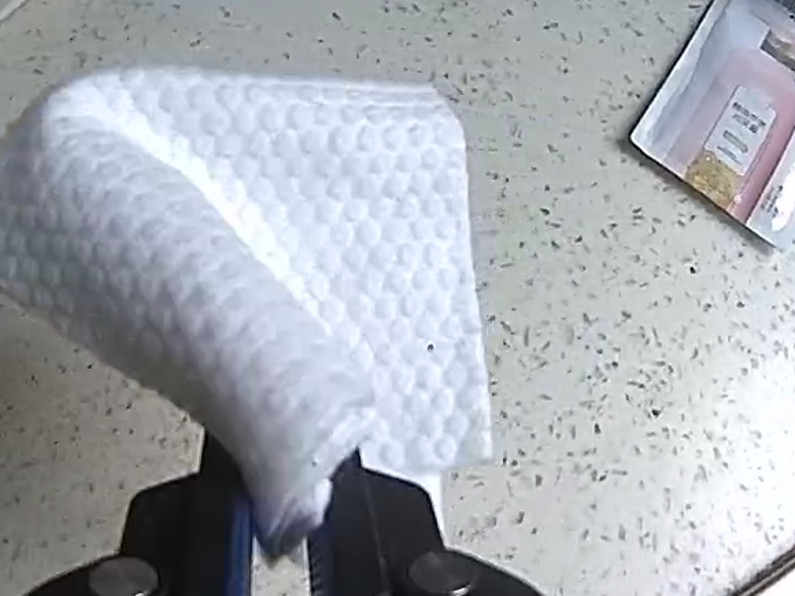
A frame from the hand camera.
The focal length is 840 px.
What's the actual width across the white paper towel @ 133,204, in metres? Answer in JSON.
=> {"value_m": 0.086}
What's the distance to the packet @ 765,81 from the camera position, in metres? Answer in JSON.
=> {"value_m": 0.236}
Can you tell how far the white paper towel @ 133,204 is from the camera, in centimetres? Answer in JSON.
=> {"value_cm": 10.7}
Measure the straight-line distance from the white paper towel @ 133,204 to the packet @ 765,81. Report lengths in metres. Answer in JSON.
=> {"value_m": 0.222}
